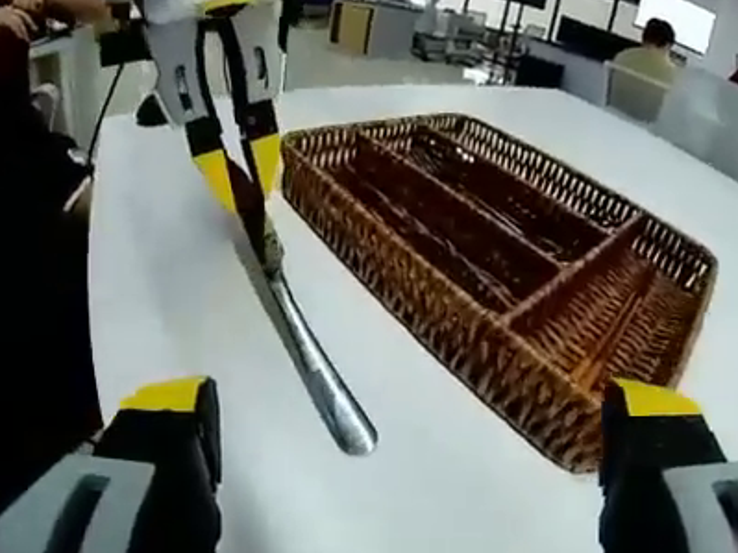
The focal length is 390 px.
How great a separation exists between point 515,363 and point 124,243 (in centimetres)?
29.2

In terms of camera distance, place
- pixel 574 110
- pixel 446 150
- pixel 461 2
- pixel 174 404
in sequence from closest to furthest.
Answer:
pixel 174 404 < pixel 446 150 < pixel 574 110 < pixel 461 2

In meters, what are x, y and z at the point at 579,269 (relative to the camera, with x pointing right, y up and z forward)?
(0.138, 0.001, 0.231)

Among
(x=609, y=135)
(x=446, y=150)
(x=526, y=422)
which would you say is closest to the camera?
(x=526, y=422)

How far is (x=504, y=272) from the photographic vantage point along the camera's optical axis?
0.888ft

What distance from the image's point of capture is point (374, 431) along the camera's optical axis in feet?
0.625

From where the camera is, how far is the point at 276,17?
19.0 cm

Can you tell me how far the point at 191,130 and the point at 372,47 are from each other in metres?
4.852

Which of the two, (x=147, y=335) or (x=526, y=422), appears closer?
(x=526, y=422)

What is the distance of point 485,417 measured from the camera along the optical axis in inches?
7.87

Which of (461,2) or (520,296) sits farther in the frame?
(461,2)

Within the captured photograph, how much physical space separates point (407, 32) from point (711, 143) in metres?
4.533

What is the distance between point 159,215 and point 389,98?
47.4cm

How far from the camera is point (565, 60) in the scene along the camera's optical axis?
327.0 cm

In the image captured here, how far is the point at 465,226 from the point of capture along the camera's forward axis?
29.0 centimetres

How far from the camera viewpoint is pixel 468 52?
14.420 ft

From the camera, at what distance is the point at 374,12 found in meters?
3.923

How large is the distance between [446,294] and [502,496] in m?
0.113

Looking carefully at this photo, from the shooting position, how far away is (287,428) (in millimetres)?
187

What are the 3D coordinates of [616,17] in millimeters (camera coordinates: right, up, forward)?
(3163, 3207, 3398)

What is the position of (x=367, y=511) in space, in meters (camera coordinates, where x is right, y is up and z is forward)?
(-0.003, -0.110, 0.158)

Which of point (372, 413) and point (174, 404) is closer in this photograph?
point (174, 404)

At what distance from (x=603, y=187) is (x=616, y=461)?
33.9cm
